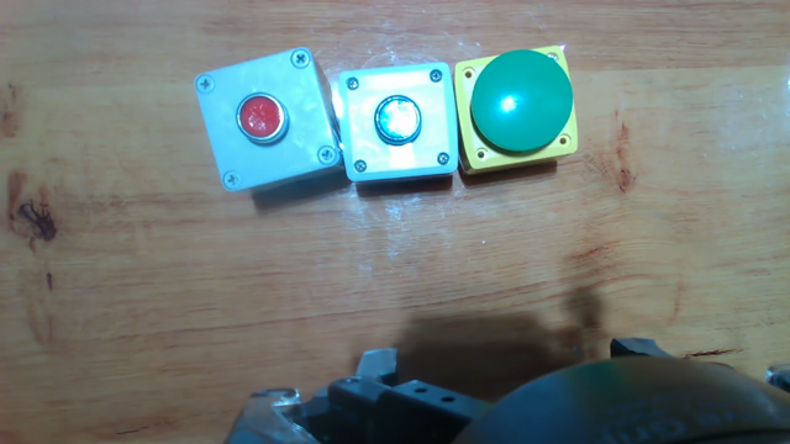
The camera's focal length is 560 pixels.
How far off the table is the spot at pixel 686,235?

About 0.000 m

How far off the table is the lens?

About 0.425 m

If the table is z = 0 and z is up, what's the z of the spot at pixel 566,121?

About 0.088 m

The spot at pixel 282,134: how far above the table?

About 0.090 m

